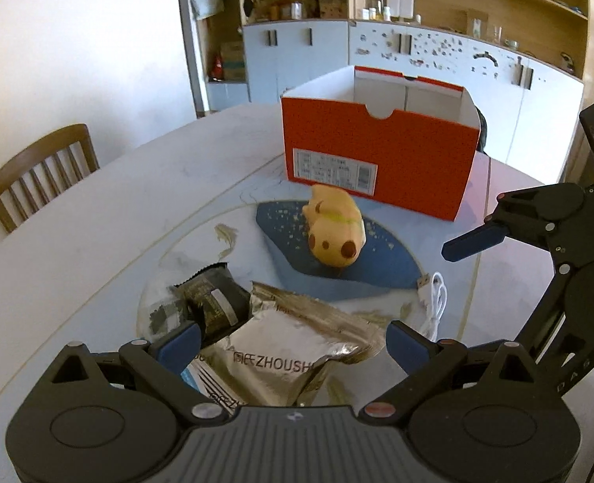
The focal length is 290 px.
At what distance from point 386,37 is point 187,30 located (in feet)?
6.231

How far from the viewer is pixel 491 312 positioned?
205 millimetres

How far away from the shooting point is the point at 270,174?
0.372 metres

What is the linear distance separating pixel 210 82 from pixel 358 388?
10.161 feet

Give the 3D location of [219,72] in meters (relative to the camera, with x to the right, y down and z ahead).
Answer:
(-0.744, -1.655, 2.473)

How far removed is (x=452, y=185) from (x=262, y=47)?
245.5 cm

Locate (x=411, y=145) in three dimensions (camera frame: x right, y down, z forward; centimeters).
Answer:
(11.1, -9.5, 26.2)

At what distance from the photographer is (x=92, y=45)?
0.659m

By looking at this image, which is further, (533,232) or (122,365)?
(533,232)

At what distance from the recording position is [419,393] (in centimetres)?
6.2

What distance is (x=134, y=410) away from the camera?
0.051 meters

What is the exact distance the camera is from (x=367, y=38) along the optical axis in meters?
1.631

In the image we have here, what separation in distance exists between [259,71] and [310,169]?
7.904ft

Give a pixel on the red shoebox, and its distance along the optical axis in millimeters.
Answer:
(376, 160), 291 millimeters

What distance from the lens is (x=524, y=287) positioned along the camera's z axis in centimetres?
22.1

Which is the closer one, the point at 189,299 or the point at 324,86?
the point at 189,299

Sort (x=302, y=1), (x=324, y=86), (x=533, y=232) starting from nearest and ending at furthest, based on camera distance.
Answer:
(x=533, y=232)
(x=324, y=86)
(x=302, y=1)

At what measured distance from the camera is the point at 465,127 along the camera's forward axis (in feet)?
0.735
